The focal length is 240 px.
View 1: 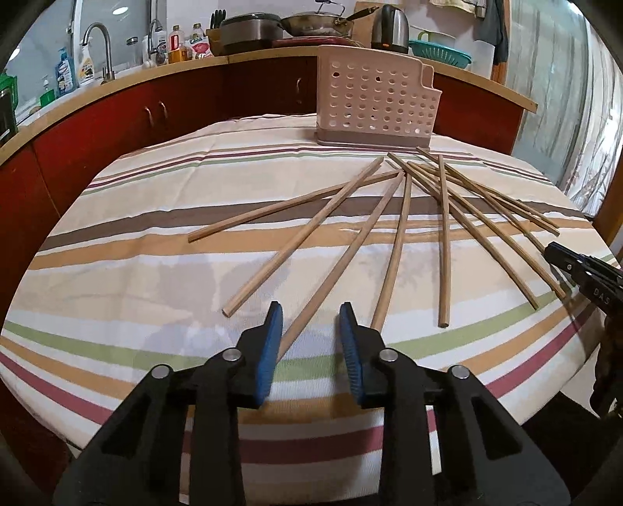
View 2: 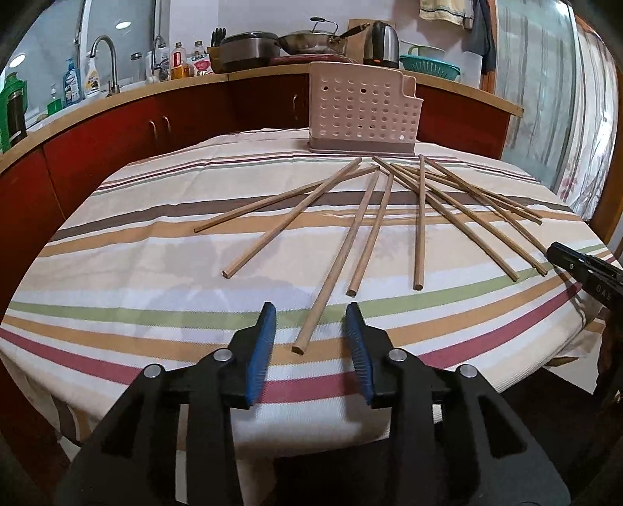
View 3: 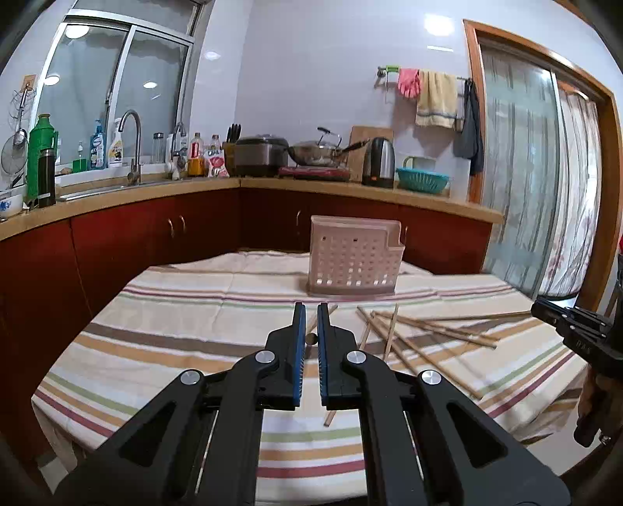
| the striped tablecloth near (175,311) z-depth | 0.364 metres |
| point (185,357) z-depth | 0.270 metres |
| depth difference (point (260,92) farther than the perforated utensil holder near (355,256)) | 1.048 metres |
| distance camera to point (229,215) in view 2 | 0.206 metres |
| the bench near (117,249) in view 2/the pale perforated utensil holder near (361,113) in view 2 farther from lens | the pale perforated utensil holder |
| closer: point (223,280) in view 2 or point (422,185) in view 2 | point (223,280) in view 2 |
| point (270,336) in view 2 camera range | 0.101 metres |
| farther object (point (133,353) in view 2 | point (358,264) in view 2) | point (358,264) in view 2 |
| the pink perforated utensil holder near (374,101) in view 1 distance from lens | 0.271 metres |
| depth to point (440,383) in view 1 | 0.063 metres |
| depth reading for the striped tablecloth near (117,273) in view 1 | 0.145 metres |
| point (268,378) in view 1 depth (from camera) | 0.076 metres |
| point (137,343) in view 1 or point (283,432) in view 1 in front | point (283,432) in view 1 |
